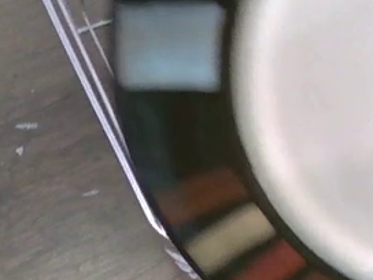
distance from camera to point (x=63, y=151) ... 0.359 metres.
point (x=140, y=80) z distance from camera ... 0.153 metres.
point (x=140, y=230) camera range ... 0.326 metres.
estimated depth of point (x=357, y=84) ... 0.154 metres.
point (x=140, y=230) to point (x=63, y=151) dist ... 0.078 metres.
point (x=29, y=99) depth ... 0.383 metres.
